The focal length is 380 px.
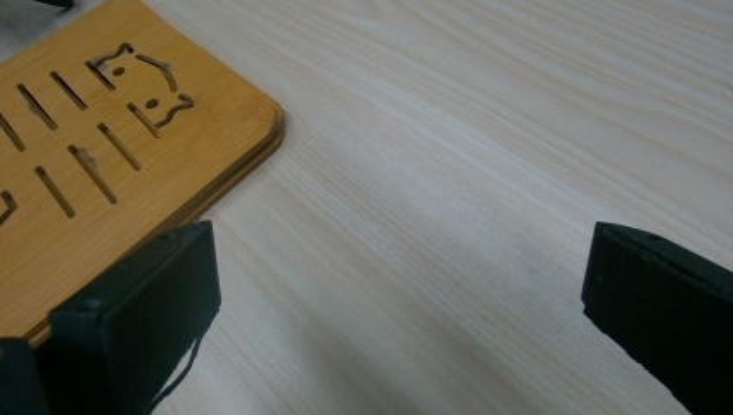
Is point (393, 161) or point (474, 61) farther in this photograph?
point (474, 61)

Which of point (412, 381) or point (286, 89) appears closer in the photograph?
point (412, 381)

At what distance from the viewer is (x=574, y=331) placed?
12.8 centimetres

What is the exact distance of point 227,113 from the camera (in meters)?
0.163

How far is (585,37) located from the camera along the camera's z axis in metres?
0.186

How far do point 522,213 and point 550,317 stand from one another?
1.57 inches

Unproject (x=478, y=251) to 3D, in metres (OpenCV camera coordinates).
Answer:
(0.042, 0.017, 0.142)

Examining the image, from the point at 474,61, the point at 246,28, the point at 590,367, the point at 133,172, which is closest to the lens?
the point at 590,367

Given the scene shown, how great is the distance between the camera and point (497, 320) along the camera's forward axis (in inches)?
5.16

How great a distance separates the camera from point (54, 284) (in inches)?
5.28

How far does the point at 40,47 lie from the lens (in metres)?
0.192

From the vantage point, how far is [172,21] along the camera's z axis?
0.212m

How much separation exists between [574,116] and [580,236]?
2.26 inches

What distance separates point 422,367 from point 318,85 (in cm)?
13.4

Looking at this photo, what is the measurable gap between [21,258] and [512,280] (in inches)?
7.15

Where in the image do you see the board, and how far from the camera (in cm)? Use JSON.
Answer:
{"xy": [78, 163], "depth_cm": 15.7}

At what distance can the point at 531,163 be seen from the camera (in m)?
0.157

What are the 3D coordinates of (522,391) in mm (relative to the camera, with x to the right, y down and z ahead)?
(51, 60, 121)
